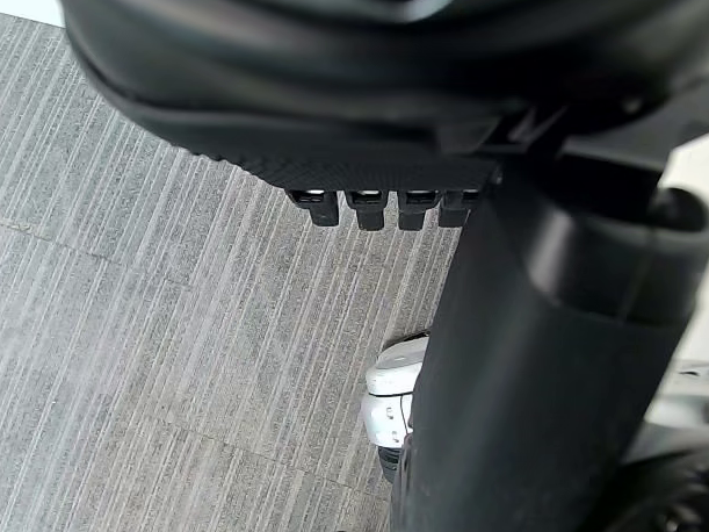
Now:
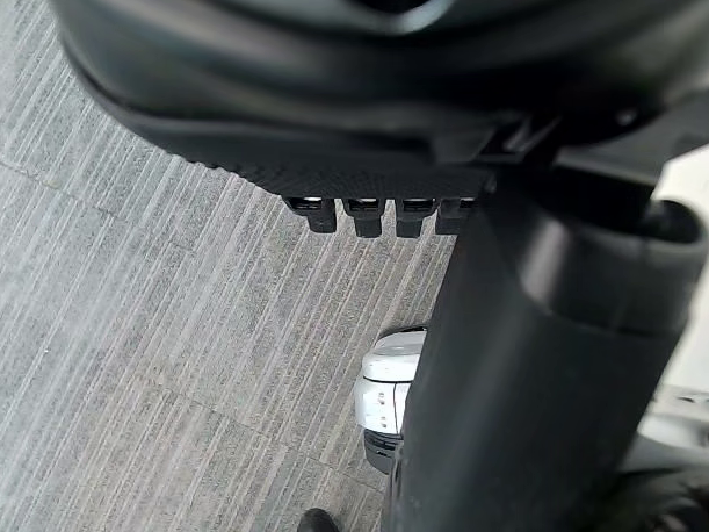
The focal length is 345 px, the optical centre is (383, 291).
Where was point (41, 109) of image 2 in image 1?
[27, 164]
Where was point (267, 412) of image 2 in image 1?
[279, 439]
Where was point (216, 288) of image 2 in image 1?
[215, 319]
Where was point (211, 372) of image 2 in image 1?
[219, 404]
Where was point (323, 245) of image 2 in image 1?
[316, 264]
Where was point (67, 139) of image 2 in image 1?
[55, 191]
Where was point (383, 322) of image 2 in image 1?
[385, 333]
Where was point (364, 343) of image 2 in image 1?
[369, 356]
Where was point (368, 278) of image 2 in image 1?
[365, 291]
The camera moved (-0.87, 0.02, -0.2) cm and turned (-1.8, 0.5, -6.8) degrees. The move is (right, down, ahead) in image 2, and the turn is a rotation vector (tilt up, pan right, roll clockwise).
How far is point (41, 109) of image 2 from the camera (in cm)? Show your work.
Same point in image 1: (27, 164)
Lens distortion: too large to triangulate
Depth: about 63.0 cm
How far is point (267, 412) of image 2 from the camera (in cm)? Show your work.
Same point in image 1: (279, 439)
Lens distortion: small
Corrected for the turn = (279, 439) rotated by (1.8, -0.5, 6.8) degrees = (261, 413)
Disparity in x = 261 - 267 = -6 px, too small to triangulate
Depth: about 60.5 cm
